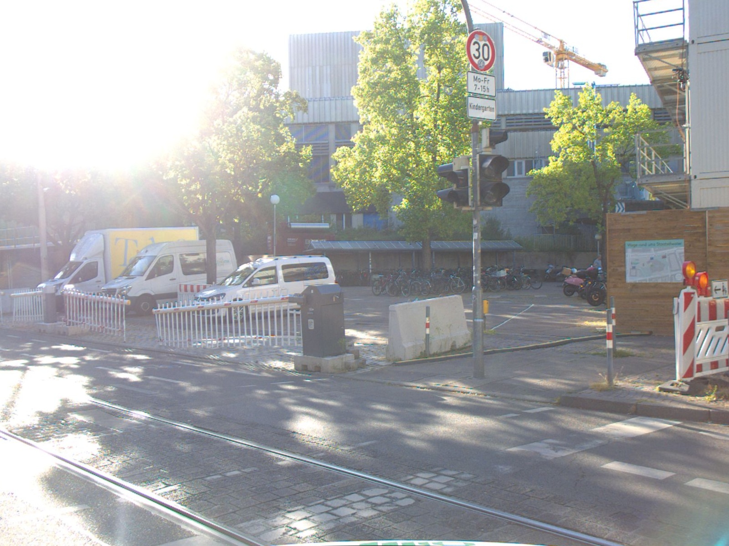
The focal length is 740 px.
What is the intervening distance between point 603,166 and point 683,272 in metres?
29.9

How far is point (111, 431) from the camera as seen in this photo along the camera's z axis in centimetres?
770

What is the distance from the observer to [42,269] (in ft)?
121

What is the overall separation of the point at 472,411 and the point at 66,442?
14.3 ft

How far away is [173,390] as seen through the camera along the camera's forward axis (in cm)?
1052

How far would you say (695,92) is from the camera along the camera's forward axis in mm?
15937

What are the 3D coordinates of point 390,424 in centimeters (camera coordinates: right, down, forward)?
(27, 152, 773)

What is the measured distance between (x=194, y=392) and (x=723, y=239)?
10647mm

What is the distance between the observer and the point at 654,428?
7.27 metres

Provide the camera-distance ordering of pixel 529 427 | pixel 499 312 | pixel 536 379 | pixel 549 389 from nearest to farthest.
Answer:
1. pixel 529 427
2. pixel 549 389
3. pixel 536 379
4. pixel 499 312

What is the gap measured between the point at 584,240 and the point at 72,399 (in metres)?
51.6

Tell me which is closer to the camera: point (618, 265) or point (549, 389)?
point (549, 389)

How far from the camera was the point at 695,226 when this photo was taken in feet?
48.7

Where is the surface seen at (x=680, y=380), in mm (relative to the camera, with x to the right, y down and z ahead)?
(3854, 1249, 8904)

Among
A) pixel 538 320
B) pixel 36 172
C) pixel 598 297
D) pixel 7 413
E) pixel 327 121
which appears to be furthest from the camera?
pixel 327 121

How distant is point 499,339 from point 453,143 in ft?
73.8

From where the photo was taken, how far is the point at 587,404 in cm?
885

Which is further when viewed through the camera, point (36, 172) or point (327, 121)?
point (327, 121)

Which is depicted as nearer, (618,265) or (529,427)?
(529,427)

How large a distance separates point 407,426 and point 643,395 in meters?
3.10

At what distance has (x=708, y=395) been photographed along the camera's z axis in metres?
8.37

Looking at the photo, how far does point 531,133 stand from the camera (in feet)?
204

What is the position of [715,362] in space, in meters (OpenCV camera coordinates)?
(4.50, 1.10, 9.35)
